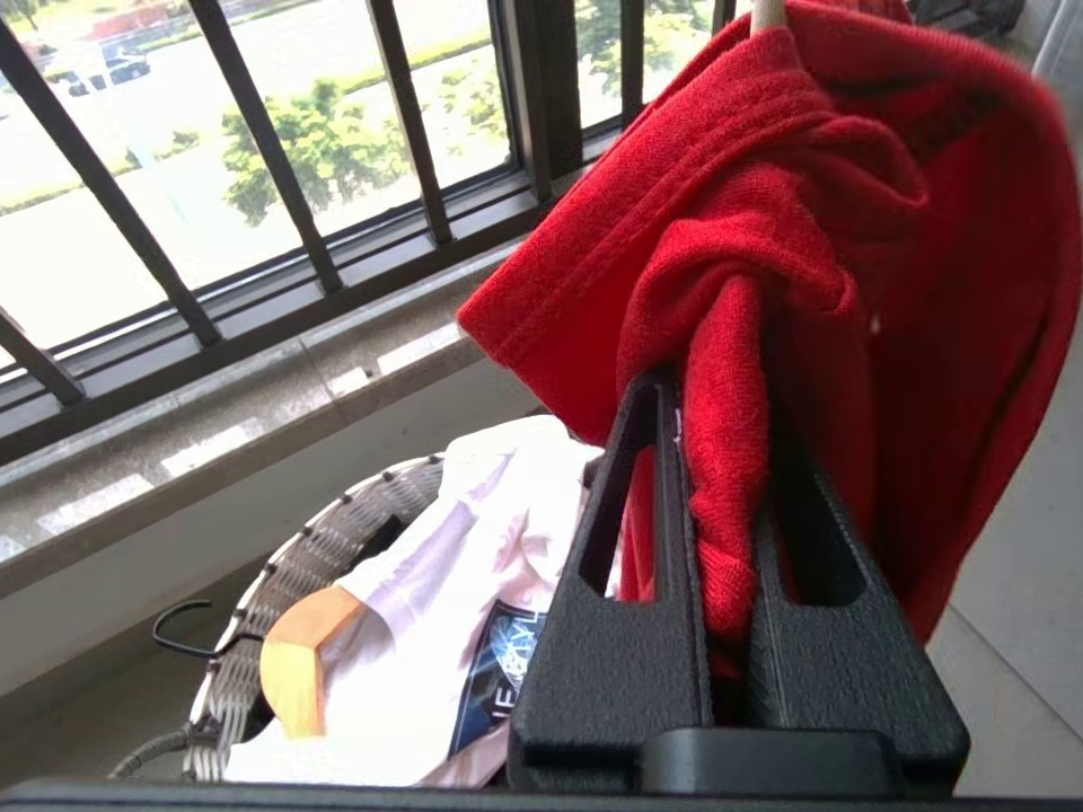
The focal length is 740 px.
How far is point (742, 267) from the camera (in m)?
0.123
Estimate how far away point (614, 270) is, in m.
0.143
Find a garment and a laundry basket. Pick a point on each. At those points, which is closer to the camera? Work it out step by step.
Garment: pixel (821, 215), depth ≈ 13.0 cm
Laundry basket: pixel (315, 556), depth ≈ 62.6 cm
Comparison: 13.0 < 62.6
Closer to the camera: garment
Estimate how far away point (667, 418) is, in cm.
12.5
